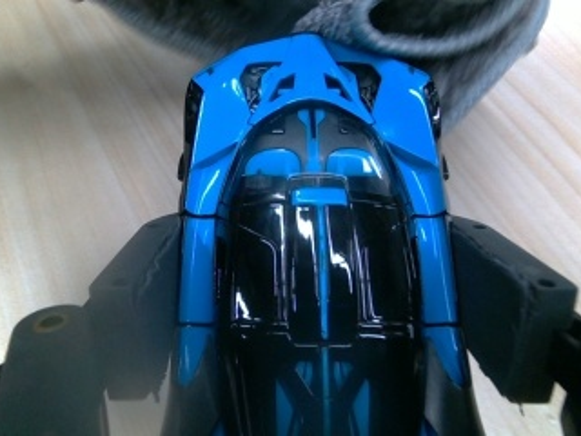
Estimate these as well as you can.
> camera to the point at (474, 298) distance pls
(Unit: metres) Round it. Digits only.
0.08
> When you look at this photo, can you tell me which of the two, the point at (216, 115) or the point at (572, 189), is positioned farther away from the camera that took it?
point at (572, 189)
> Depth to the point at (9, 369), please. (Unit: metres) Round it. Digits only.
0.05
